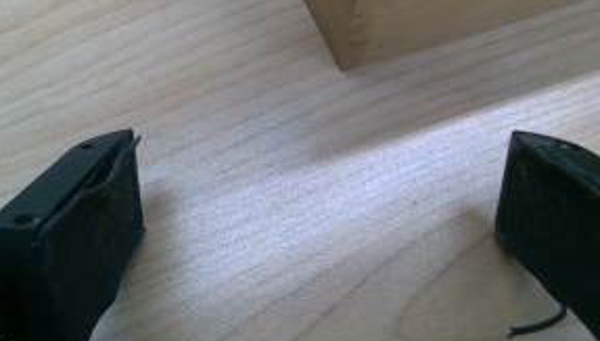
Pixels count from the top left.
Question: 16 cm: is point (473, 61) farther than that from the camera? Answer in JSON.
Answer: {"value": false}

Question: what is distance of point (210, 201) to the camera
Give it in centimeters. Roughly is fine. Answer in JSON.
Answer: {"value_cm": 10}

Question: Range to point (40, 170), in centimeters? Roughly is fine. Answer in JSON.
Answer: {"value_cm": 10}

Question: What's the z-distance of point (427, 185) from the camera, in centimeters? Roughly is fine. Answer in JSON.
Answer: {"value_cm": 11}

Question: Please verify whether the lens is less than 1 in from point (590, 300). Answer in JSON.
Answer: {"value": false}

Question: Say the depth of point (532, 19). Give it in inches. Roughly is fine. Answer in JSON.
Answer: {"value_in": 5}

